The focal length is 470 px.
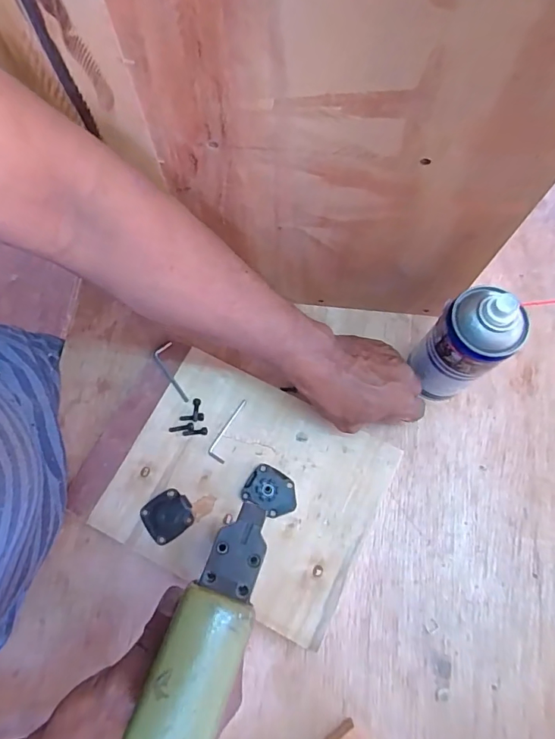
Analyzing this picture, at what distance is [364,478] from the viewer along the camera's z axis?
470 millimetres

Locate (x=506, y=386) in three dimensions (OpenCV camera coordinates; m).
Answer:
(0.248, 0.019, 0.509)

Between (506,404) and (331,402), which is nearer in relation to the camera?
(331,402)

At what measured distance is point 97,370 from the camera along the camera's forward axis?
0.52 meters

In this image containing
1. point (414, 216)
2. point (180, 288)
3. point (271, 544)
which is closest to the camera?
point (180, 288)

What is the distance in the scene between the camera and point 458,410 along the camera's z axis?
49.9 cm

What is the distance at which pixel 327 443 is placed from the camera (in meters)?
0.48

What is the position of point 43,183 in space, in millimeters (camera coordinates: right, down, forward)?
(-123, -98, 247)

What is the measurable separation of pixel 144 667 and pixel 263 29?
0.36 m

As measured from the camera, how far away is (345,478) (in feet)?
1.54

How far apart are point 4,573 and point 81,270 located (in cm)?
20.6

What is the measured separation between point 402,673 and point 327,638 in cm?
7.3

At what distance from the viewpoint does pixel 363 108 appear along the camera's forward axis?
0.913ft

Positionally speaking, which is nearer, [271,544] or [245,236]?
[245,236]

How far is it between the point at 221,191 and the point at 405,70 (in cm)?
15.8

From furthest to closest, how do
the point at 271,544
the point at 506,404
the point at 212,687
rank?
the point at 506,404, the point at 271,544, the point at 212,687

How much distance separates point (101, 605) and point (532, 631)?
1.322 feet

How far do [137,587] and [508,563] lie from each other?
1.171ft

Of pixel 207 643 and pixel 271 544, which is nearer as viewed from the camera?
pixel 207 643

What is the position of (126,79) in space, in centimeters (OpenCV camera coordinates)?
(-8.8, -17.0, 27.5)

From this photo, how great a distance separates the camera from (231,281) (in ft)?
1.13

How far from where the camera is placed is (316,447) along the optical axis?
482 mm

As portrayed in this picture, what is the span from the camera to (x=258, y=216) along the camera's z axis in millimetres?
386
